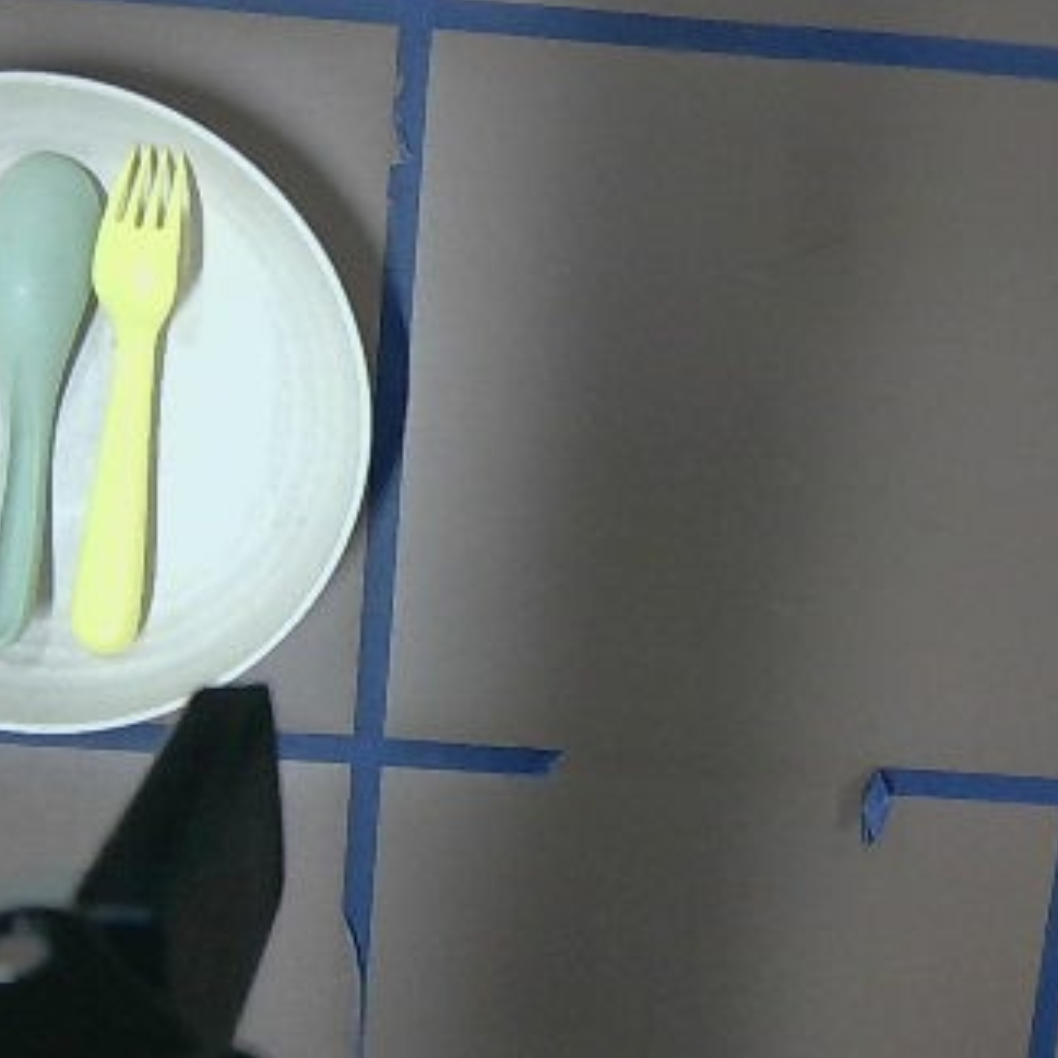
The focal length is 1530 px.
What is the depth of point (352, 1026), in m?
0.521
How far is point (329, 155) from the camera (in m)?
0.469
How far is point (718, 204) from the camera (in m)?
0.475
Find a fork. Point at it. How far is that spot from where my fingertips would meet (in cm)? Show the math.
Where the fingertips would meet: at (733, 719), depth ≈ 15.9 cm
Fork: at (149, 198), depth ≈ 45.3 cm
Ahead = object depth - fingertip depth = 45.3 - 15.9 = 29.4 cm
Right of the fingertips ≈ -15.2 cm
Down from the fingertips ≈ -8.3 cm
Straight-line distance = sqrt(ahead^2 + right^2 + down^2) = sqrt(29.4^2 + (-15.2)^2 + (-8.3)^2) = 34.1 cm
